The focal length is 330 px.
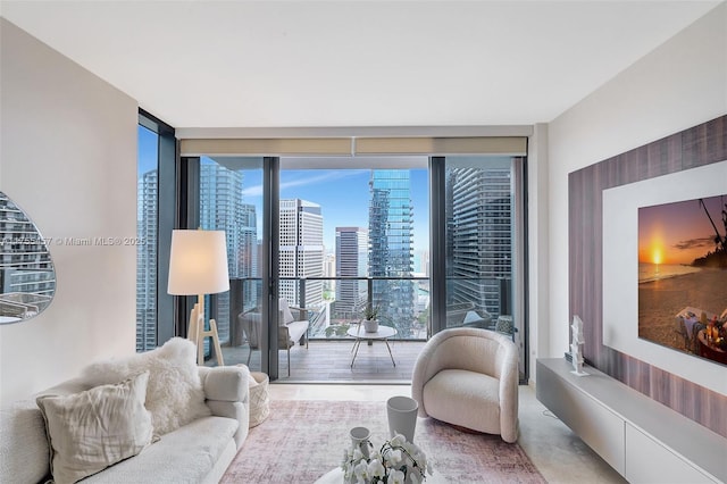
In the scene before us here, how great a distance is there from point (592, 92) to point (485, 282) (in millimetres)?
1895

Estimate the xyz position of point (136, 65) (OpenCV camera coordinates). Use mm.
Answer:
(-1460, -1138, 2156)

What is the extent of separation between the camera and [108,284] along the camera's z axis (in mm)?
2420

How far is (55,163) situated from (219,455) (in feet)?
6.43

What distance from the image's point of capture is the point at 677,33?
1.86m

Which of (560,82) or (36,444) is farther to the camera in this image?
(560,82)

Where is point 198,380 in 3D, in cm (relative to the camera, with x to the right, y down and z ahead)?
(-104, 87, 211)

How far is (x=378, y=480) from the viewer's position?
1.23 metres

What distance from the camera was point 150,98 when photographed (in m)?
2.65

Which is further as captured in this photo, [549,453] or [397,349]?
[397,349]

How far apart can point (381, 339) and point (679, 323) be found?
2.40 metres

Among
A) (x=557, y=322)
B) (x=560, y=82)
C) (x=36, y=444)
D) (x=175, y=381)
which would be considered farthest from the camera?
(x=557, y=322)

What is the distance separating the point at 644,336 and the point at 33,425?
3.26 meters

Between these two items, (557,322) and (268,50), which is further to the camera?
(557,322)

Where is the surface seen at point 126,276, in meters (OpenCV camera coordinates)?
(-1.84, 0.27, 2.60)

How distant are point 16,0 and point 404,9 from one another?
6.04ft

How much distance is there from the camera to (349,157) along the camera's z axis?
11.4 ft

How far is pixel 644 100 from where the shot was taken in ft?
6.93

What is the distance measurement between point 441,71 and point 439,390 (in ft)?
7.47

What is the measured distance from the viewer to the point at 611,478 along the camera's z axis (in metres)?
2.03

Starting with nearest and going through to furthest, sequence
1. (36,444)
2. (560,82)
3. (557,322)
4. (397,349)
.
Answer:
(36,444) → (560,82) → (557,322) → (397,349)

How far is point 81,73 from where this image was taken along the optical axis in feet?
7.17

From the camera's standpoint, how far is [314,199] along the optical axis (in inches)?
170
